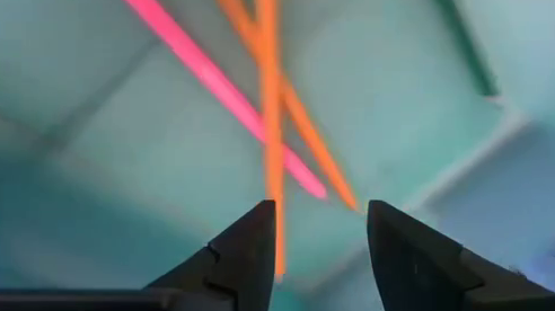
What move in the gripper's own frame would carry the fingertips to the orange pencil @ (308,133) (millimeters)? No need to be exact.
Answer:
4 mm left, then 4 mm up, then 76 mm forward
